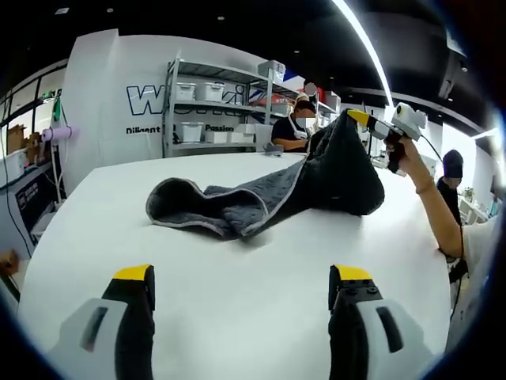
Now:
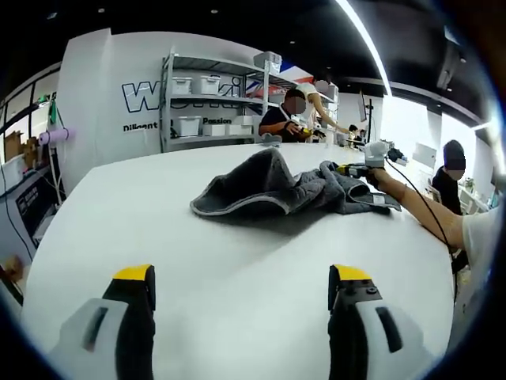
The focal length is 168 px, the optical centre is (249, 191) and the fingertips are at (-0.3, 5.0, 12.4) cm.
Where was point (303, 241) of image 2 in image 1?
[301, 242]
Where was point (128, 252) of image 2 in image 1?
[127, 255]
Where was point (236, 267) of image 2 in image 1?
[233, 271]
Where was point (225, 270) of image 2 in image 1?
[222, 273]
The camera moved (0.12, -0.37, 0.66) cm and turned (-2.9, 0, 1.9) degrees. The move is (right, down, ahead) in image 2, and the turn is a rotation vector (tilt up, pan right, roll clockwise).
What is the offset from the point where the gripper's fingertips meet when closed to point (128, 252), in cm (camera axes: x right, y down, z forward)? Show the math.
Same point in image 1: (127, 255)
Lens distortion: too large to triangulate
Estimated depth ≈ 17.9 cm
Right of the camera ≈ -17.0 cm
Down from the camera ≈ 8.7 cm
From the fingertips = (right, down, depth) - fingertips = (-17.0, 8.7, 17.9) - (-0.3, 5.0, 12.4) = (-16.7, 3.7, 5.5) cm
Is that point where the fingertips would close? no
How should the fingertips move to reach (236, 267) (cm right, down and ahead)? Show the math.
Same point in image 1: (233, 271)
Lens distortion: small
With the camera's turn undone = (233, 271) rotated by (2.9, 0, -1.9) degrees = (236, 261)
Disparity in y = 261 - 267 = -6 px, too small to triangulate
Estimated depth ≈ 18.4 cm
Right of the camera ≈ -1.6 cm
Down from the camera ≈ 9.1 cm
From the fingertips = (right, down, depth) - fingertips = (-1.6, 9.1, 18.4) - (-0.3, 5.0, 12.4) = (-1.3, 4.1, 6.0) cm
Is that point where the fingertips would close? no
